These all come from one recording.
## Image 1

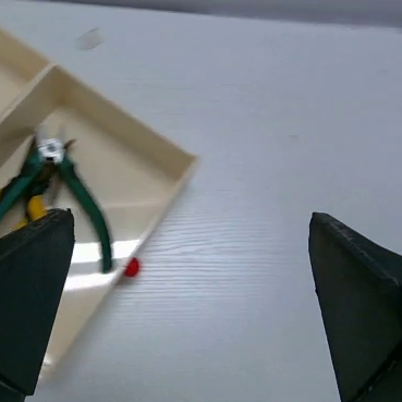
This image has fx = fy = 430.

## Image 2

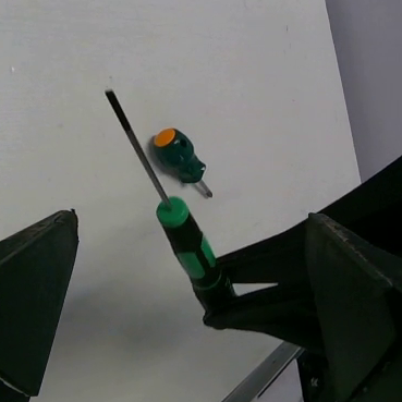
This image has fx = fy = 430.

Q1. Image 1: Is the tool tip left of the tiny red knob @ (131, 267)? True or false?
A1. False

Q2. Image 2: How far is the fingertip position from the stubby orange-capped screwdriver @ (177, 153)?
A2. 24.8 cm in a straight line.

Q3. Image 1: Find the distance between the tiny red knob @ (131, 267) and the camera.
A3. The tiny red knob @ (131, 267) sits about 38.6 cm away.

